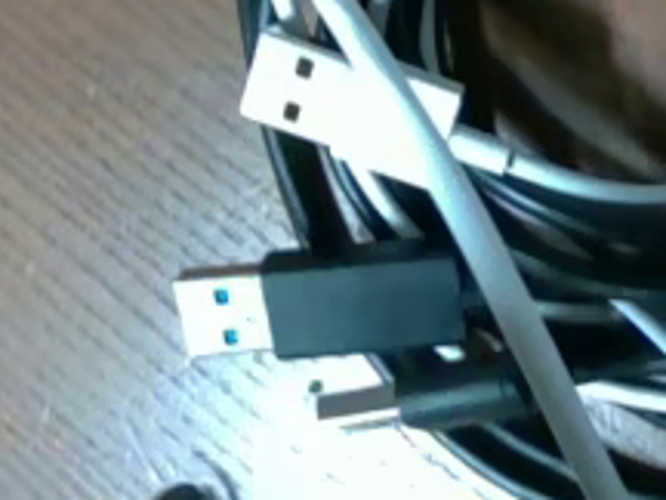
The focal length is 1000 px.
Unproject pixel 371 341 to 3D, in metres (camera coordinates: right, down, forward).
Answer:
(0.006, 0.012, 0.137)

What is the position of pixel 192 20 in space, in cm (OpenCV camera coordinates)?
(-2.2, -3.8, 17.2)

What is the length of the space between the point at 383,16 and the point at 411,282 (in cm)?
3.5

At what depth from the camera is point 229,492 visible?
18.6cm

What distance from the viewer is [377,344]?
0.14 m

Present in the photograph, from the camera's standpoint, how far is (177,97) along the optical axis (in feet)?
0.58

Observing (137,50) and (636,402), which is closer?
(636,402)

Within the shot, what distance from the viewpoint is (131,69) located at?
0.18 meters

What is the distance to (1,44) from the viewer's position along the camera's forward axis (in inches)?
7.50

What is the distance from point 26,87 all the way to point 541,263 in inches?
4.13

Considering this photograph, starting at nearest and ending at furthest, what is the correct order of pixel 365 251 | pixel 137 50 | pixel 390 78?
pixel 390 78 < pixel 365 251 < pixel 137 50

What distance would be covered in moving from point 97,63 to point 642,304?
0.10m

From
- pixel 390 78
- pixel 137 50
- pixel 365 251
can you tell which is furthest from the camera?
pixel 137 50

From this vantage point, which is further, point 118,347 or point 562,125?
point 118,347

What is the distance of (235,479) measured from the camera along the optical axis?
0.18 m

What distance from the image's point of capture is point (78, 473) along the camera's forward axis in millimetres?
201

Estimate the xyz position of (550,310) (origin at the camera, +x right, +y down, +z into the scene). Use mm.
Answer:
(29, 8, 132)

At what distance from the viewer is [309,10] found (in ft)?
0.42

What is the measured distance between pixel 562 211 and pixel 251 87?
0.04 meters

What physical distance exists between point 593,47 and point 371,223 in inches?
1.63

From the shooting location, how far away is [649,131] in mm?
140

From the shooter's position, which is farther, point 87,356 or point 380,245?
point 87,356
